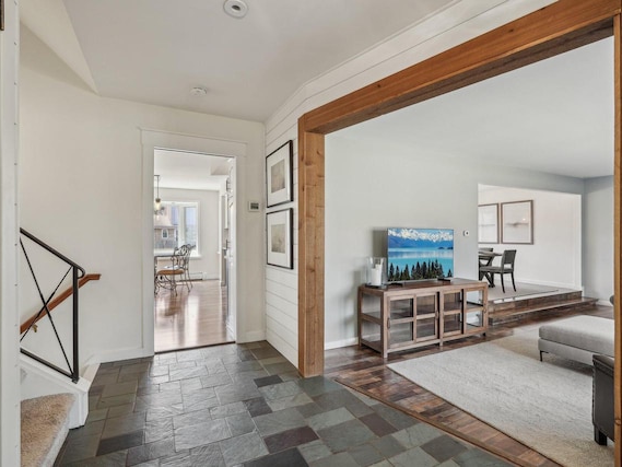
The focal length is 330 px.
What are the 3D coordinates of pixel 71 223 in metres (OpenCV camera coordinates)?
(-2.35, -0.10, 3.20)

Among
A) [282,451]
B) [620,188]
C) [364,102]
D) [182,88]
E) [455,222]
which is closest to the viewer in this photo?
[620,188]

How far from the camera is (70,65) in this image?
9.81 ft

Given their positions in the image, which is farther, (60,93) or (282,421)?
(60,93)

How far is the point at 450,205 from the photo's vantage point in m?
5.00

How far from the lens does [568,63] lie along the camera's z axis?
242 cm

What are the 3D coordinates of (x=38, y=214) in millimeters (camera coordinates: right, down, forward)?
(-2570, -175, 3077)

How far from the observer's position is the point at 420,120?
3.60m

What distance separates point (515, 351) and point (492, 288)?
3.52 metres

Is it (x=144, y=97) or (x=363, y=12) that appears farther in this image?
(x=144, y=97)

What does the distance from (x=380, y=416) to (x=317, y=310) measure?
3.26 ft

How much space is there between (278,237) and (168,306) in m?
3.44

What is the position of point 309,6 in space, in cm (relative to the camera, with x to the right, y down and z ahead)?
(-1, -138, 197)

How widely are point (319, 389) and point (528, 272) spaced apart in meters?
7.45

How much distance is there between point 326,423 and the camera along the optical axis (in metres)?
2.28

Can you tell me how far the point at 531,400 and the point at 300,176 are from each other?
8.94ft

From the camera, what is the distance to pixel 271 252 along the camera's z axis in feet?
12.4

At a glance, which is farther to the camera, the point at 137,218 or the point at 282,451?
the point at 137,218

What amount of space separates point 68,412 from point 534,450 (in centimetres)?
298

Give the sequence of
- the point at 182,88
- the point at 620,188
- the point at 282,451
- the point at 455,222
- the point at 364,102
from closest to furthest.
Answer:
the point at 620,188 → the point at 282,451 → the point at 364,102 → the point at 182,88 → the point at 455,222

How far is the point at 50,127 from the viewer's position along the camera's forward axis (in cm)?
310

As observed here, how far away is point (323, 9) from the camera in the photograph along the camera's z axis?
6.54 feet

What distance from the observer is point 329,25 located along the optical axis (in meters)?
2.15
